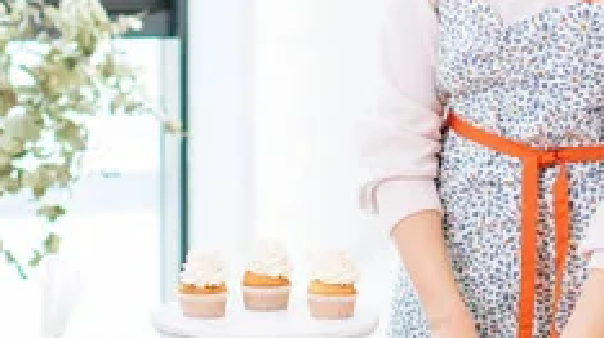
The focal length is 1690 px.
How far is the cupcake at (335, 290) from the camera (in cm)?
167.6
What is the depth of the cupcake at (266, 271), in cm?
170.1
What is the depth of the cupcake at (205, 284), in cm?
166.8
